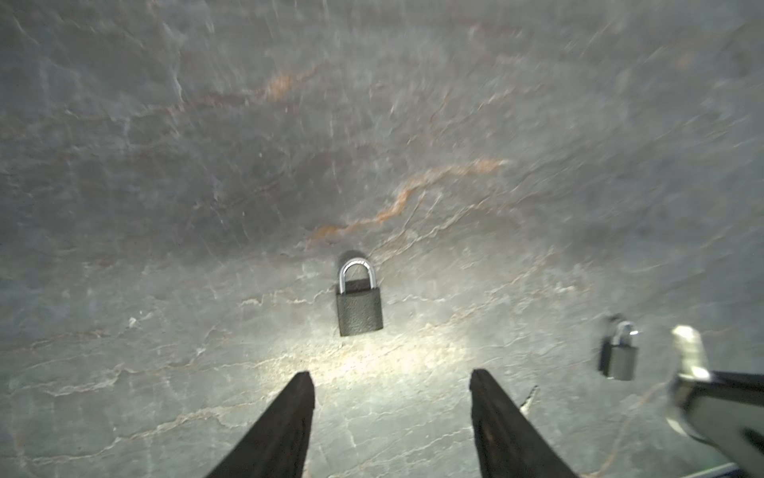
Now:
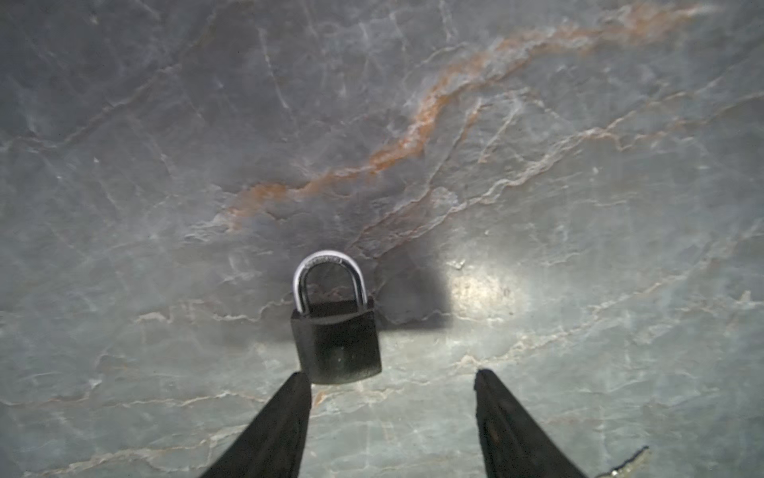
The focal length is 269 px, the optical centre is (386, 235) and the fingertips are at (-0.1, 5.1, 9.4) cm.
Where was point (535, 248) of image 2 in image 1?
[456, 260]
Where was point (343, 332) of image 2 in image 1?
[365, 304]
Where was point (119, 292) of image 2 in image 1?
[235, 286]
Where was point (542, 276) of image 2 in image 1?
[461, 275]
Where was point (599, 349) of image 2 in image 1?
[496, 317]
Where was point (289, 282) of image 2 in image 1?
[335, 277]
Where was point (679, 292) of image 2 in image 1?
[527, 283]
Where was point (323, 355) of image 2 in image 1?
[352, 318]
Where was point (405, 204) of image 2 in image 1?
[393, 237]
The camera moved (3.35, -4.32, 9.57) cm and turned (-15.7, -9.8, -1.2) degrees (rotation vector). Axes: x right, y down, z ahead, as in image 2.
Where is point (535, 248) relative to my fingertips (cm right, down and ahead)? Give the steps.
Same point in image 1: (456, 260)
Lens distortion: small
With the camera's turn undone = (456, 260) rotated by (15.7, 9.8, 1.2) degrees = (510, 187)
Disparity in y = 187 − 248 = -61 px
Pixels from centre = 187 − 235 = -48 px
Depth = (focal length × move down − pixels from centre × move ahead) / disparity = (269 × (-4.32) − (-48) × 9.57) / (-61) = (-1162.08 − (-459.36)) / (-61) = -702.72 / (-61) = 11.5 cm
Right of the camera = (x − centre x) × depth / focal length = (535 − 386) × 11.5 / 269 = 6.4 cm
Down from the camera = (y − centre y) × depth / focal length = (248 − 235) × 11.5 / 269 = 0.6 cm
Offset = (right, down, depth) − fingertips = (6.4, 0.6, 11.5) − (-0.1, 5.1, 9.4) = (6.5, -4.5, 2.1) cm
If I closed now, would that point be between the fingertips? no
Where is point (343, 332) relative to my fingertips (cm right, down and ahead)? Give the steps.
Same point in image 1: (365, 304)
Lens distortion: small
With the camera's turn undone = (365, 304) rotated by (15.7, 9.8, 1.2) degrees = (411, 229)
Disparity in y = 229 − 332 = -103 px
Pixels from centre = 229 − 235 = -6 px
Depth = (focal length × move down − pixels from centre × move ahead) / disparity = (269 × (-4.32) − (-6) × 9.57) / (-103) = (-1162.08 − (-57.42)) / (-103) = -1104.66 / (-103) = 10.7 cm
Right of the camera ≈ -1.7 cm
Down from the camera ≈ 3.6 cm
Offset = (right, down, depth) − fingertips = (-1.7, 3.6, 10.7) − (-0.1, 5.1, 9.4) = (-1.6, -1.5, 1.3) cm
If I closed now, would that point be between the fingertips? no
